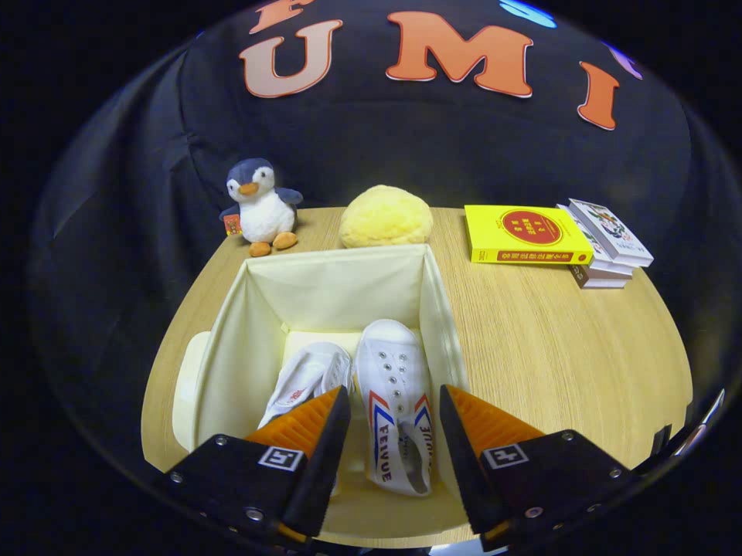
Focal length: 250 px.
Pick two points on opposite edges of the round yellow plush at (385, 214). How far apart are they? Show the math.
Real size ≈ 15.8 cm
Endpoints: (340, 218), (431, 212)
Apparent size = √((431 - 340)² + (218 - 212)²) = 91 px
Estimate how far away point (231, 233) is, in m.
0.47
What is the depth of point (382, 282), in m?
0.26
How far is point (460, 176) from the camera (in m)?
0.60
